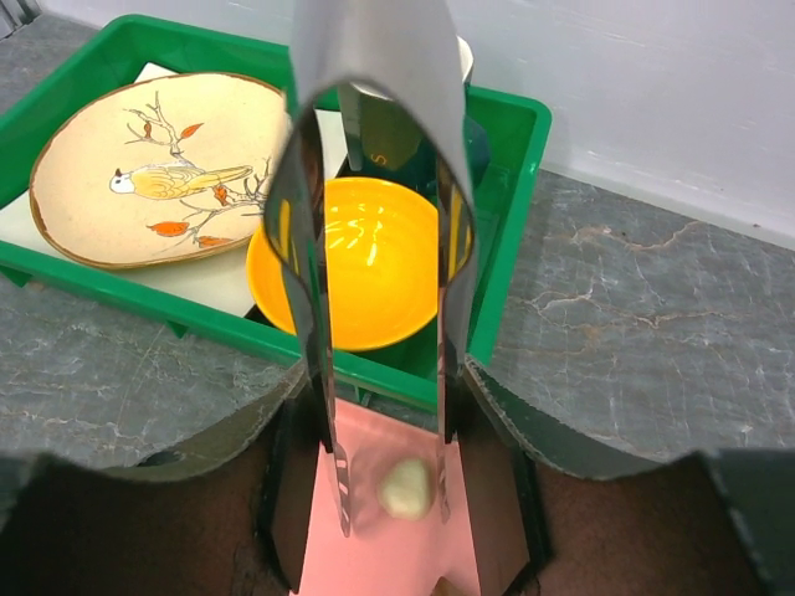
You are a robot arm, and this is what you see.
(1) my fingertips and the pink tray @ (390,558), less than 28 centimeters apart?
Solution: yes
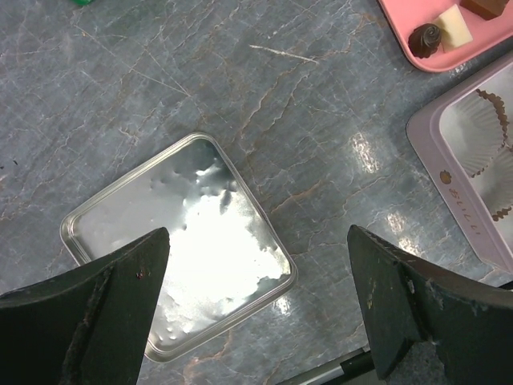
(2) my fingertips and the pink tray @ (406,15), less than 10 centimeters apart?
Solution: no
